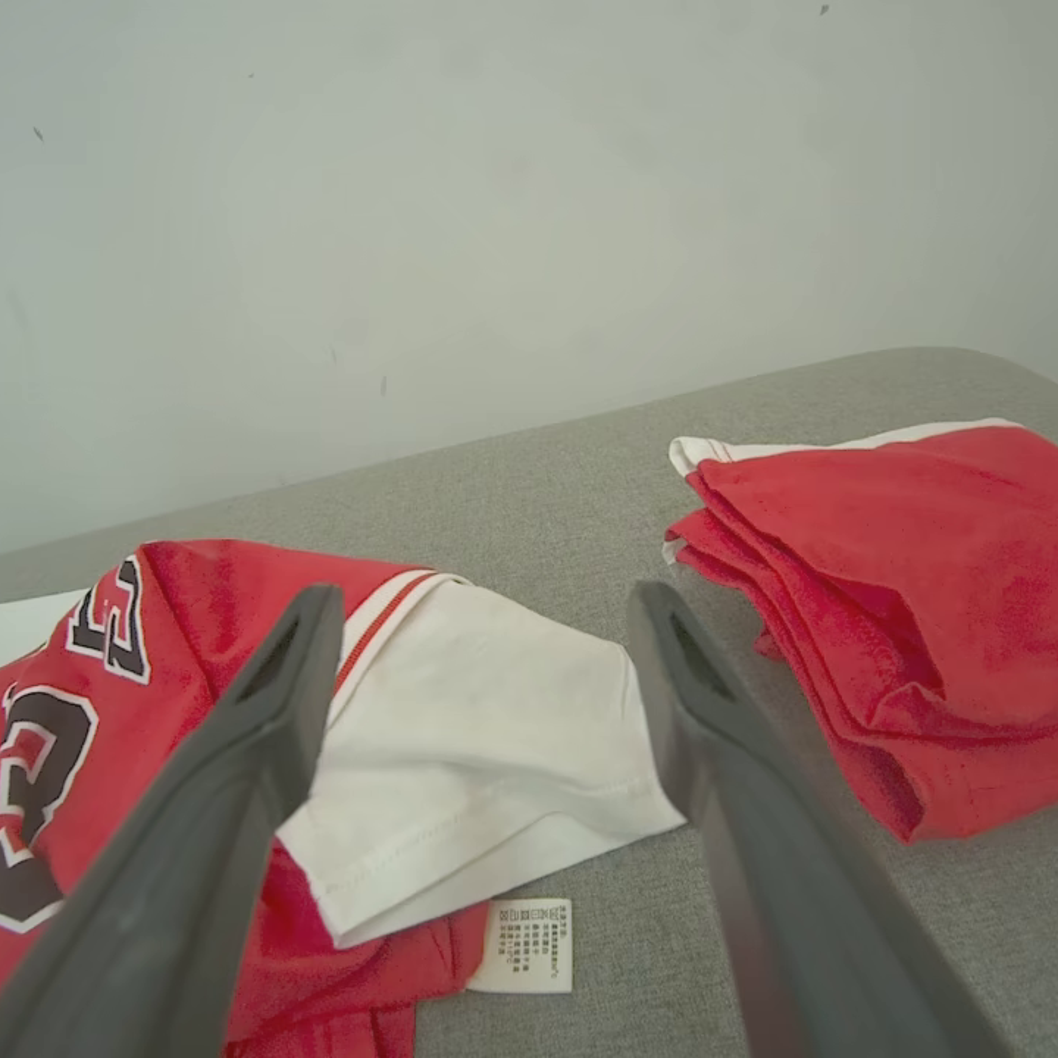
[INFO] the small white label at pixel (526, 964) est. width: 2.5 cm
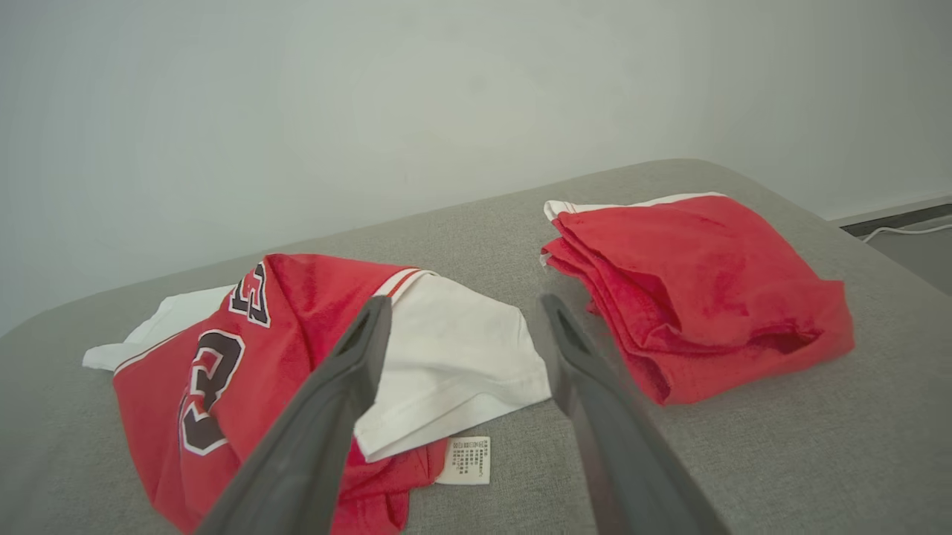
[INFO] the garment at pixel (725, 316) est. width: 13.9 cm
